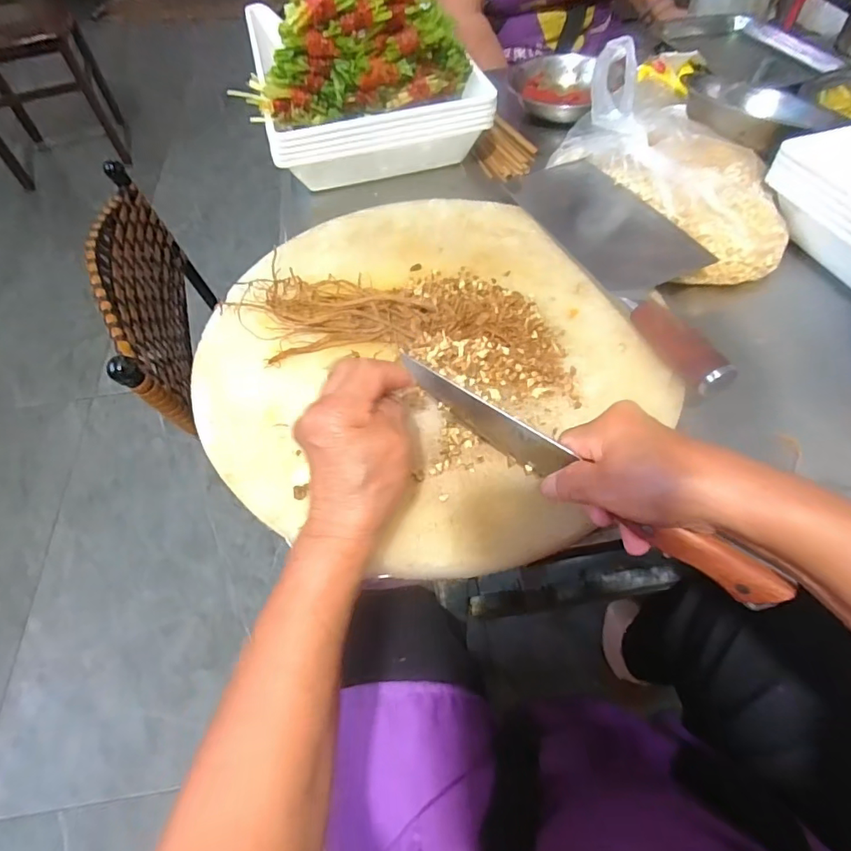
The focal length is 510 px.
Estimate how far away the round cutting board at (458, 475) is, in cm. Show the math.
Opposite edges: (192, 387), (682, 387)
Real size ≈ 41.6 cm
Apparent size = 682 − 192 = 490 px
Distance from the camera = focal length × real size / apparent size = 510 × 41.6 / 490 = 43.3 cm
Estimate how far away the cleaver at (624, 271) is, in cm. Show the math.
Opposite edges: (537, 169), (732, 377)
Real size ≈ 27.1 cm
Apparent size = √((732 − 537)² + (377 − 169)²) = 285 px
Distance from the camera = focal length × real size / apparent size = 510 × 27.1 / 285 = 48.5 cm
